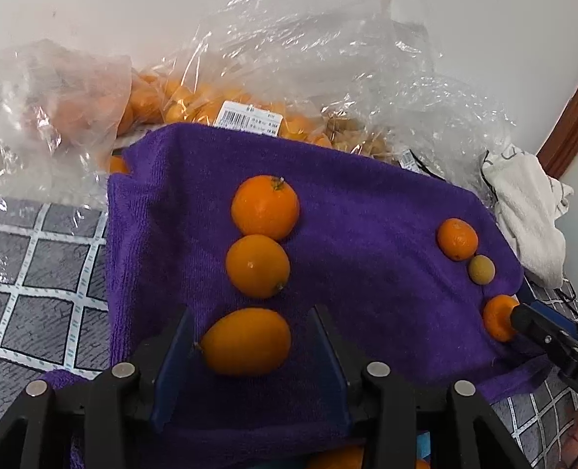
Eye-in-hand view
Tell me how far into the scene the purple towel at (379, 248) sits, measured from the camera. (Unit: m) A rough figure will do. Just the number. 0.23
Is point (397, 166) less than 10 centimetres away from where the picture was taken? No
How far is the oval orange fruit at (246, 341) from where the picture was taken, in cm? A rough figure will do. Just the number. 11
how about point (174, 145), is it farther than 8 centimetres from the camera Yes
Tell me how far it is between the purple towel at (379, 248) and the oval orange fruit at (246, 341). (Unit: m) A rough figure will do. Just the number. 0.15
